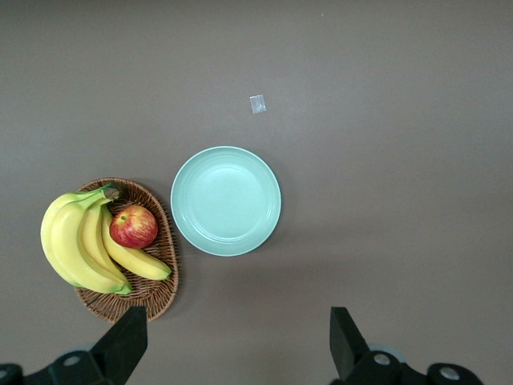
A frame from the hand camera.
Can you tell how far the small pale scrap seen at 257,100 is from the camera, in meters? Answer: Around 0.554 meters.
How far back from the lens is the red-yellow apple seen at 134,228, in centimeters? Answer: About 51.8 centimeters from the camera.
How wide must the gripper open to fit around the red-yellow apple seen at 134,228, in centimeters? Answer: Probably around 7.4 centimeters.
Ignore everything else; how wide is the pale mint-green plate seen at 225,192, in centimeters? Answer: About 19.6 centimeters.
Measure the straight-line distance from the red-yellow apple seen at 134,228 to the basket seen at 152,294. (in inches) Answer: Around 6.1 inches.
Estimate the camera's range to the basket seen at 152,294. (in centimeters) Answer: About 59.2 centimeters from the camera.
